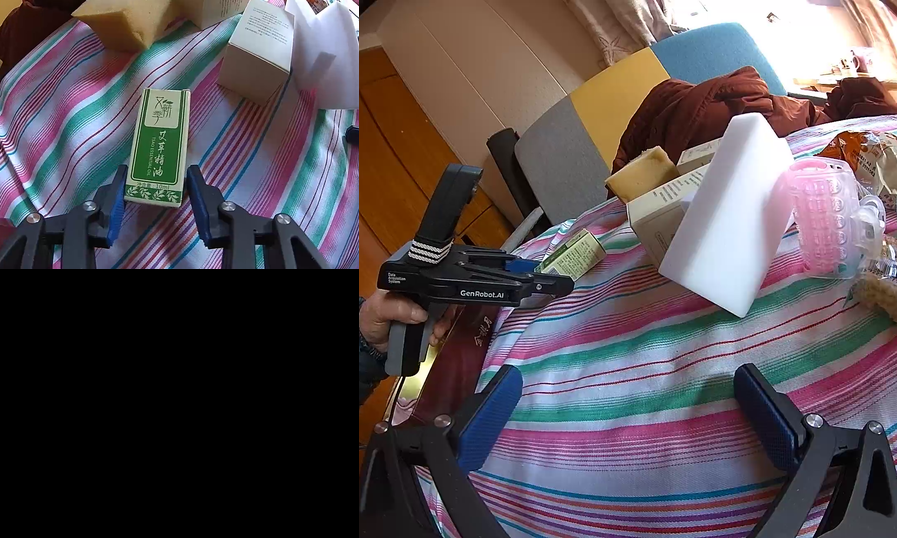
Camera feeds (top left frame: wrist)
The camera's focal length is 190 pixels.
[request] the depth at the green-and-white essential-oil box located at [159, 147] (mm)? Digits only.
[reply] 105
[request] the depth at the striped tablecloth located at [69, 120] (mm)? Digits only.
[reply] 150
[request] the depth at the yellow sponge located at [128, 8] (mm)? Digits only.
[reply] 132
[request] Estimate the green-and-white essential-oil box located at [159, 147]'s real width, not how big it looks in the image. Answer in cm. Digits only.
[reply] 3.1
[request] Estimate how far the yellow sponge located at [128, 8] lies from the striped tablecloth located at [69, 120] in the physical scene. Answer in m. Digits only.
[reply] 0.104
